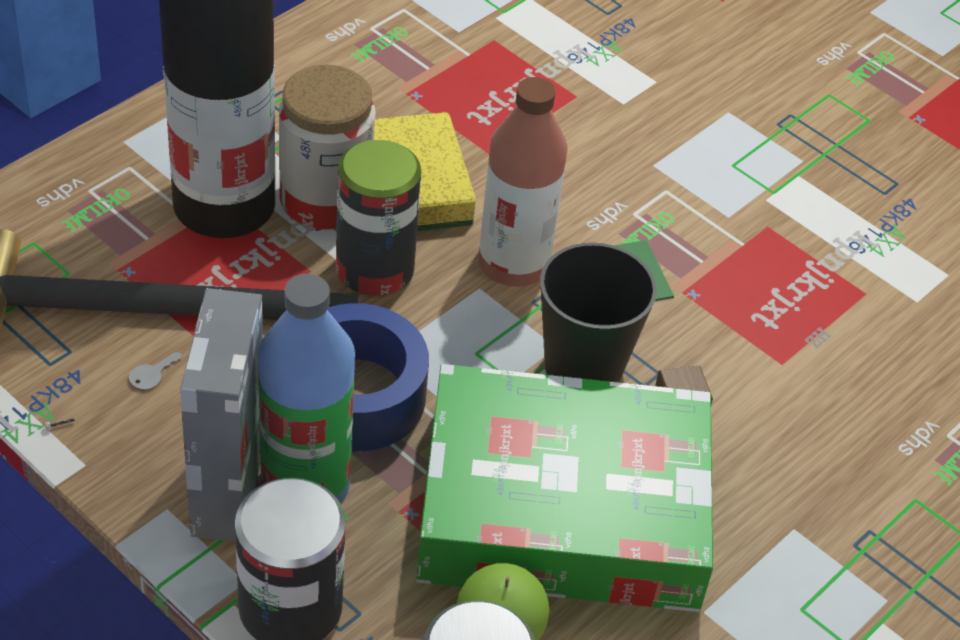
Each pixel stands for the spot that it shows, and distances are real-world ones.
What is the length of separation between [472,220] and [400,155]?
14.2cm

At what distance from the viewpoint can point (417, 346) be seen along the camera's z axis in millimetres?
1429

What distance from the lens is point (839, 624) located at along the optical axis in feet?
4.410

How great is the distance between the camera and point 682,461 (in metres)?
1.360

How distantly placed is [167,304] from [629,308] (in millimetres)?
370

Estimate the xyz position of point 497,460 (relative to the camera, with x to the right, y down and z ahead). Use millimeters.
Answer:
(13, 103, 1348)

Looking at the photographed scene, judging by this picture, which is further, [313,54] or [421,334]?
[313,54]

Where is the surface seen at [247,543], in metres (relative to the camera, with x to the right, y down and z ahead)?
(-0.154, 0.148, 1.222)

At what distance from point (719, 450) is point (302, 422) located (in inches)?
13.83

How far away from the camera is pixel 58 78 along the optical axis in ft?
9.174

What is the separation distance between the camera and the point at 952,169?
5.525ft

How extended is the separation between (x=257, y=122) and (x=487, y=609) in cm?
48.2

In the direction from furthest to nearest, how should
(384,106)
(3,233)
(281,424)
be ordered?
(384,106), (3,233), (281,424)

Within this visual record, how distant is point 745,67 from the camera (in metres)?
1.759

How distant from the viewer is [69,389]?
1.436 metres

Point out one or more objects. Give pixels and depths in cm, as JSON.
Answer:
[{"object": "can", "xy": [290, 560], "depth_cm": 121.4}, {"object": "box", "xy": [222, 411], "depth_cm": 123.9}]

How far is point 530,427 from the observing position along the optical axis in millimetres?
1371

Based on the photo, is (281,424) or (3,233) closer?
(281,424)
